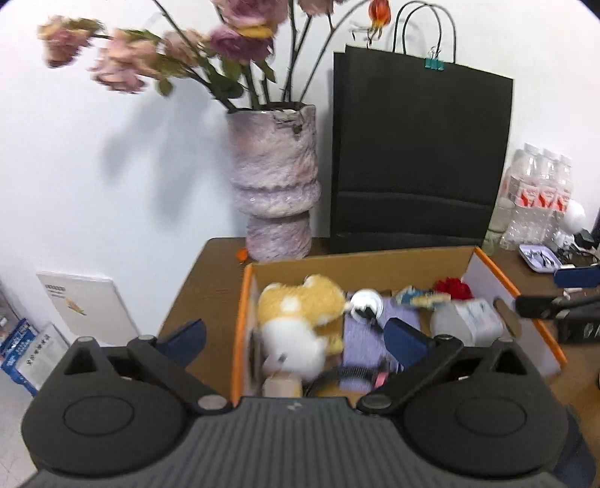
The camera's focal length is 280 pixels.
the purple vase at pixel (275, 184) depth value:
13.8 inches
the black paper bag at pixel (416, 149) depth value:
13.2 inches
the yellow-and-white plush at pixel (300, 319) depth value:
11.1 inches
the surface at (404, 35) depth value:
12.5 inches
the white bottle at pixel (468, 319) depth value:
10.7 inches
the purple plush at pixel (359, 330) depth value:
12.5 inches
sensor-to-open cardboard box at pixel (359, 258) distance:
13.5 inches
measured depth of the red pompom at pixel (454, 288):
13.1 inches
